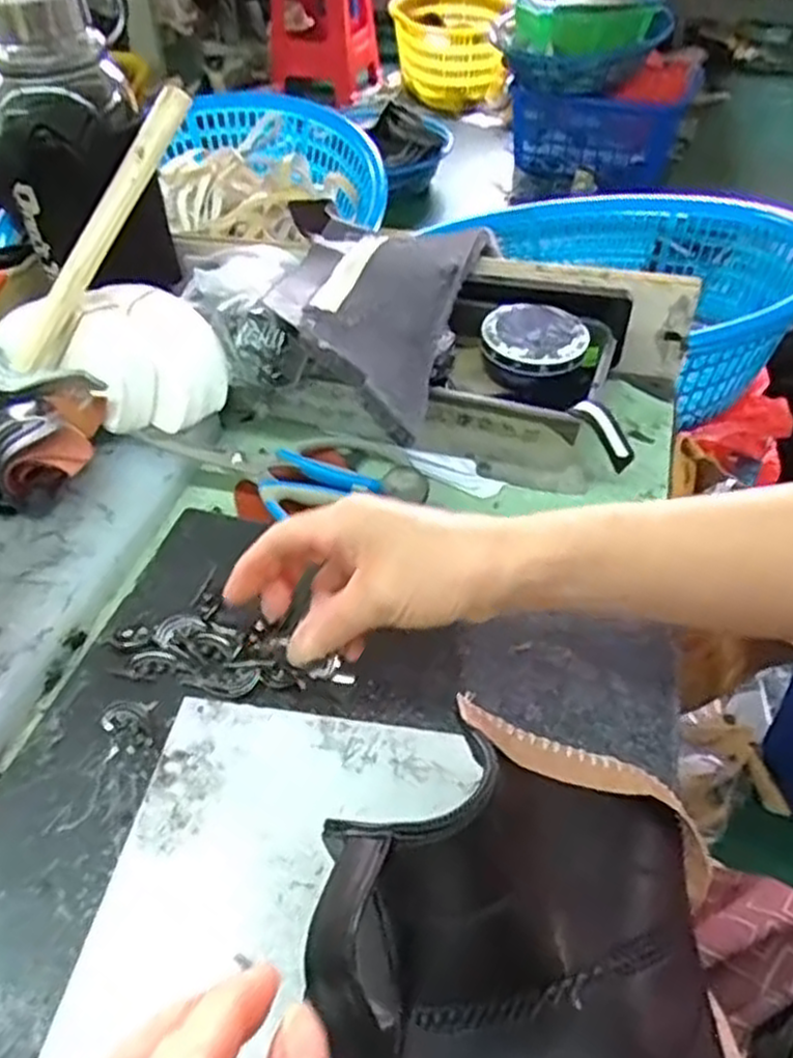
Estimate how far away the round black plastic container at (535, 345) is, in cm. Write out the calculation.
Edges: (480, 342), (590, 342)
Physical size: about 7.9 cm
Apparent size = 590 - 480 = 110 px
Focal length: about 790 px
Distance from the camera = focal length * physical size / apparent size = 790 * 7.9 / 110 = 56.7 cm
